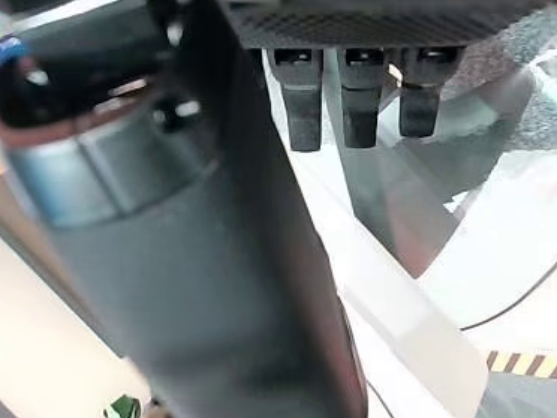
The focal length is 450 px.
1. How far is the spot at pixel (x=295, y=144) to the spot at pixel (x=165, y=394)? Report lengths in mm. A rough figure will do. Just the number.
136
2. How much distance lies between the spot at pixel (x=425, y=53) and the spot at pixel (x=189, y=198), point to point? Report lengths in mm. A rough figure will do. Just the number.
107
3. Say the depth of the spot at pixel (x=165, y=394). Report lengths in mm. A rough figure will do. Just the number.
86
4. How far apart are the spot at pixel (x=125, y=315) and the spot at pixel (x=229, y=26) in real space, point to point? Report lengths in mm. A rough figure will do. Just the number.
47
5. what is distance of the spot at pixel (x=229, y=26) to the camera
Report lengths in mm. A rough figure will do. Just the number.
63
